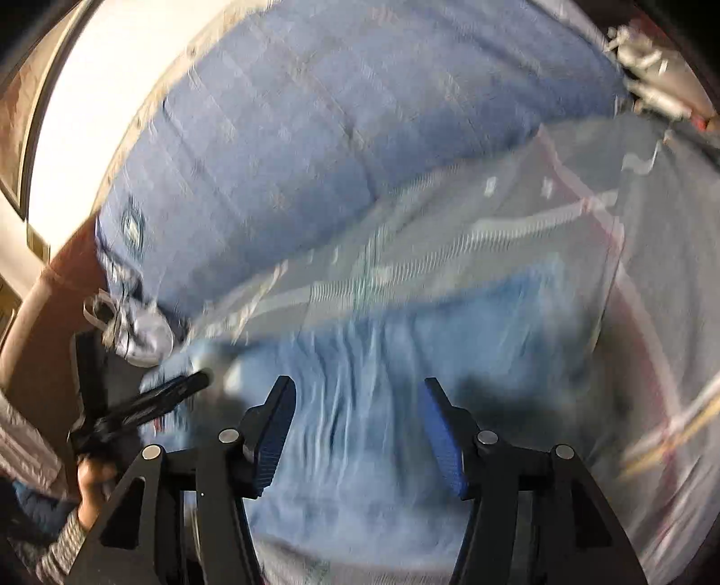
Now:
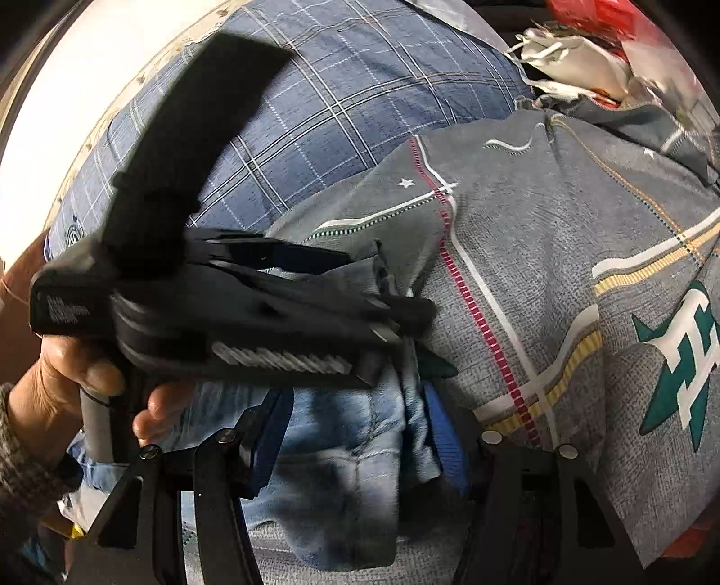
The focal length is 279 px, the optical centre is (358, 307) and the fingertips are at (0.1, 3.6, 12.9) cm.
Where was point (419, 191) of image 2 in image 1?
[561, 202]
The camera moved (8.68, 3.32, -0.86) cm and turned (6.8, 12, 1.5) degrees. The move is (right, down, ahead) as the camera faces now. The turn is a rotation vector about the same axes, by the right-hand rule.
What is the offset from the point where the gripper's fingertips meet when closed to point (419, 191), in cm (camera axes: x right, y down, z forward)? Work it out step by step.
Match in image 1: (561, 202)
Lens distortion: too large to triangulate
Depth by eye ≈ 22.6 cm
Right of the camera ≈ 5.3 cm
Down from the camera ≈ -10.2 cm
From the fingertips = (right, down, depth) − fingertips = (5.3, -10.2, 22.6) − (0.1, 3.6, 12.9) = (5.2, -13.8, 9.7) cm
Between the fingers? no
